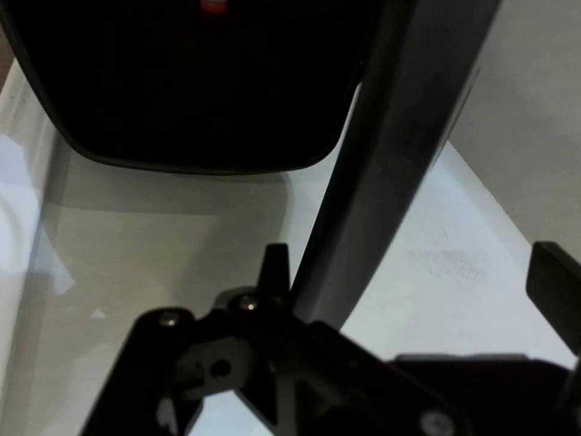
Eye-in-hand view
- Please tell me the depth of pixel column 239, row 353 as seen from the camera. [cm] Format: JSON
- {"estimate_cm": 11.5}
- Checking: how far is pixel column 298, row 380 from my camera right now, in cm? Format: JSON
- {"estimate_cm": 9.2}
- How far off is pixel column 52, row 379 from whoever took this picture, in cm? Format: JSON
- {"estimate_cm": 32.1}
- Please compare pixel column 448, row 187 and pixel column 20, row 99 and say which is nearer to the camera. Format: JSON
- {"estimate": "pixel column 20, row 99"}
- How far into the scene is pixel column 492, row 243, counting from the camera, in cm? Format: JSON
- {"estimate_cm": 56.8}
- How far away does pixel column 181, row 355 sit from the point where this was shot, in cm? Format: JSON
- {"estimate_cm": 9.8}
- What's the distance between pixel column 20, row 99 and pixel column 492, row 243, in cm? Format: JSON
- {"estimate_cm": 58.2}
